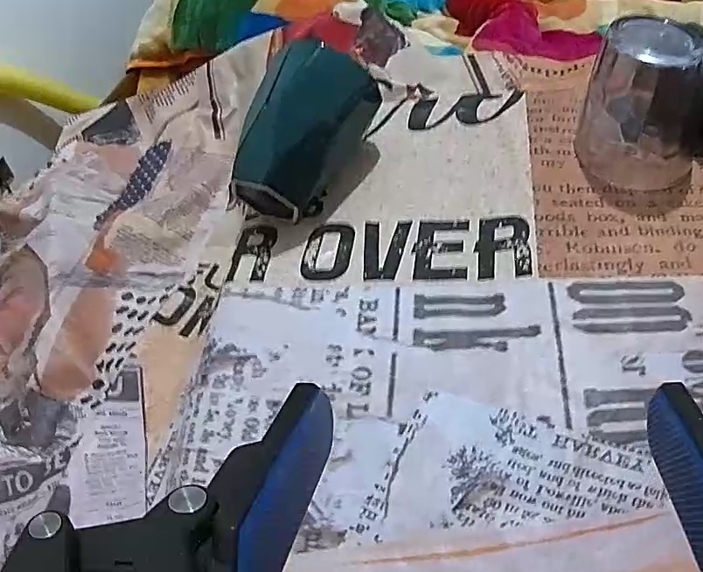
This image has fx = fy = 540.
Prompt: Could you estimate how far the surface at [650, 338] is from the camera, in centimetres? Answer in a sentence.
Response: In camera coordinates, the surface at [650, 338] has a depth of 21.6 centimetres.

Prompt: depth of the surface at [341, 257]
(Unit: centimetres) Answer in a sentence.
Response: Measured from the camera, the surface at [341, 257] is 28.9 centimetres away.

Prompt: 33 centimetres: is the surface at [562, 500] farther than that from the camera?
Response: No

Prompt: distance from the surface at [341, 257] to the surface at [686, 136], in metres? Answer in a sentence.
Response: Measured point to point, the surface at [341, 257] and the surface at [686, 136] are 0.207 metres apart.

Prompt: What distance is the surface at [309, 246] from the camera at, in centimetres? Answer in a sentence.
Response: The camera sees the surface at [309, 246] at a depth of 30.0 centimetres.

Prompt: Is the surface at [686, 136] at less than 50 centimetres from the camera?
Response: Yes

